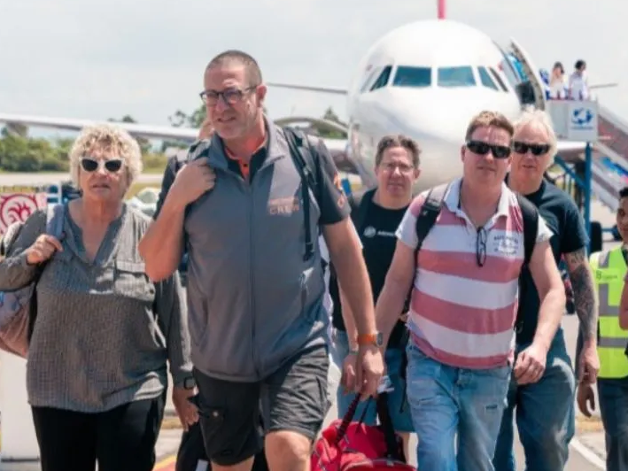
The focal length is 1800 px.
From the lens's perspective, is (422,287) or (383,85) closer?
(422,287)

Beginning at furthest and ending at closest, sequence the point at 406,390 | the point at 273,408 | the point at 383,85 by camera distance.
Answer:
the point at 383,85, the point at 406,390, the point at 273,408

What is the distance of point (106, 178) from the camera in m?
6.82

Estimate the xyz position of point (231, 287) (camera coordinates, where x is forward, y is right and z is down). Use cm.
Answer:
(651, -30, 19)

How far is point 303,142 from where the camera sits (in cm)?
680

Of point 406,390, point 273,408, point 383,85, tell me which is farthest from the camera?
point 383,85

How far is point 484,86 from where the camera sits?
24718 mm

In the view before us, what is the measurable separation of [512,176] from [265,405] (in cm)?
229

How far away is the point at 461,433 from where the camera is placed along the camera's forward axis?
753 centimetres

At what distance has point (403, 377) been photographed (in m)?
8.05

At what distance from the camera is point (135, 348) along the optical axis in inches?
269

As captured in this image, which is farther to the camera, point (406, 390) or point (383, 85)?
point (383, 85)

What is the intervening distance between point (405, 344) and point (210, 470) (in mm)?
1324

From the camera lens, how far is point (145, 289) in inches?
270

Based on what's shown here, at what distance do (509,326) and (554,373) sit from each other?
0.82 meters

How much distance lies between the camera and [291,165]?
6.66 meters

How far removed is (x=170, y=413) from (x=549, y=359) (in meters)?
7.47

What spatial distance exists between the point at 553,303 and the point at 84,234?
2062 millimetres

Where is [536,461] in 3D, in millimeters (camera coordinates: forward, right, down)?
(8384, 1043, 1062)

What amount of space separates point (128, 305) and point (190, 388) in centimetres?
45

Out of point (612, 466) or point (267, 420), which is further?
point (612, 466)

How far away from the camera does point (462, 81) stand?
24403 mm

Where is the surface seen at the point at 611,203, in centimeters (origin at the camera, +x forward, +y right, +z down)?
(3761, 626, -68)
